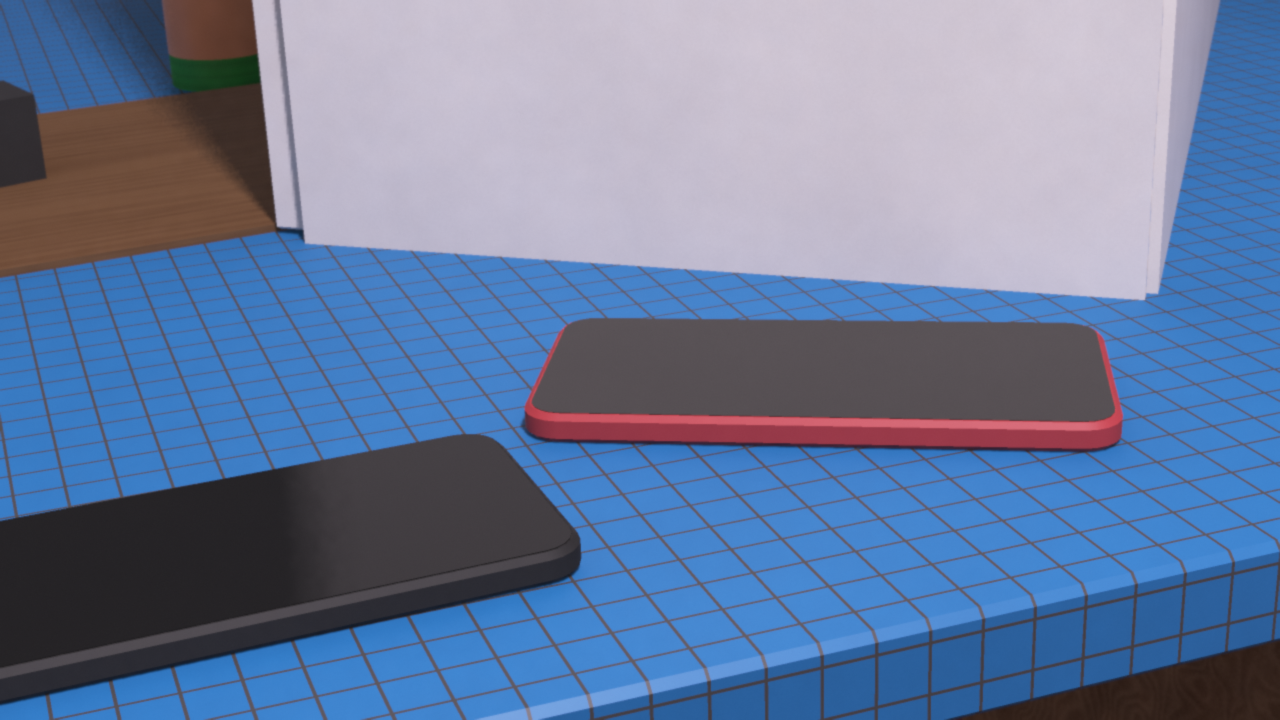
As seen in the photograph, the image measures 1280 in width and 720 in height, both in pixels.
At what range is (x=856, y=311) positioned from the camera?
0.602 m

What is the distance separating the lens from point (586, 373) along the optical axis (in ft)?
1.774

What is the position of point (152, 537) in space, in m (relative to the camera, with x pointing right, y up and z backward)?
(-0.113, -0.041, -0.455)

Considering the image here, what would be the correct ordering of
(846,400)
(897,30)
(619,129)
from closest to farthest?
(846,400) < (897,30) < (619,129)

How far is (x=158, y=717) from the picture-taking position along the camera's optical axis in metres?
0.397

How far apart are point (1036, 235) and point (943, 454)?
12.9 cm

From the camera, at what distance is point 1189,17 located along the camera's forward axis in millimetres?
669

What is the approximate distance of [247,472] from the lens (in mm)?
507

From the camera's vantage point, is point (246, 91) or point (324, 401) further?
point (246, 91)

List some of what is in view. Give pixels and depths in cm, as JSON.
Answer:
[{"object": "phone", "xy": [828, 384], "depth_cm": 52.7}]

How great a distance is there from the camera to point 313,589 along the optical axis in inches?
16.87

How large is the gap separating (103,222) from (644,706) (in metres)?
0.382

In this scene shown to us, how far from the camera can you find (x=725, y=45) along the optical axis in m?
0.614

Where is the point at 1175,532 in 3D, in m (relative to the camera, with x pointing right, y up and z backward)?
(0.124, -0.040, -0.457)

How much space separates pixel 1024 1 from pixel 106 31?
613 millimetres

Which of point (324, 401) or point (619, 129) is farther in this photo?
point (619, 129)

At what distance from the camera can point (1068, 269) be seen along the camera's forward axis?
606mm

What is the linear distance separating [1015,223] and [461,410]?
0.186 metres
